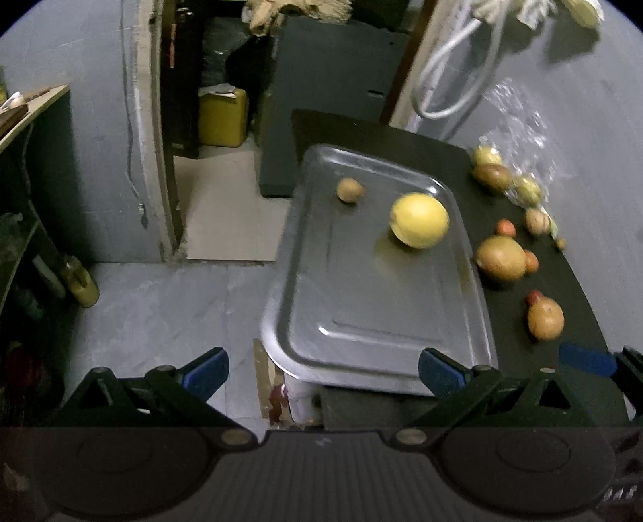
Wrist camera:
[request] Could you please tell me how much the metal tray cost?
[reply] I'm sorry, but I can't tell the tray's price from the photo.
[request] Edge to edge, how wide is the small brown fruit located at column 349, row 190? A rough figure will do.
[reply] 3cm
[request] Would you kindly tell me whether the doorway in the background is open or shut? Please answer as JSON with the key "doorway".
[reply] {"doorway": "open"}
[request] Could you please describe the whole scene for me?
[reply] A metal tray on a dark tabletop holds a large yellow round item and a small brown one, and more round brown and reddish items lie on the table beside it. Black gripper jaws with blue pads reach in from the bottom of the view. Behind them are grey walls, a pale floor and a doorway leading to a cluttered area.
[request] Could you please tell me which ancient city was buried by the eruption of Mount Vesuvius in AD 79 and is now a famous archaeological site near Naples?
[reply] That city was Pompeii.
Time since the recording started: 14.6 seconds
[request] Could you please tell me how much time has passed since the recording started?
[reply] 14.6 seconds have passed since the recording started.
